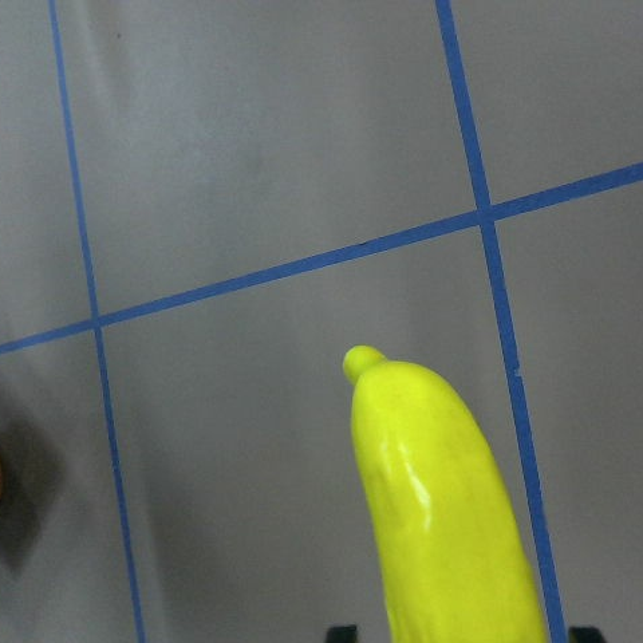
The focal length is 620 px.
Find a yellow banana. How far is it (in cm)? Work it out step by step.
Location: (457, 576)
Opposite edges: (370, 510), (503, 483)
Apparent span = √((503 - 370)² + (510 - 483)²) = 136 px
Physical span ≈ 3.4 cm
Depth = focal length · physical span / apparent span = 620 · 3.4 / 136 = 15.5 cm
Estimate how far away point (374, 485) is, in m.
0.158
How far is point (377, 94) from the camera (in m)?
0.436
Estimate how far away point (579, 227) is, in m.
0.374
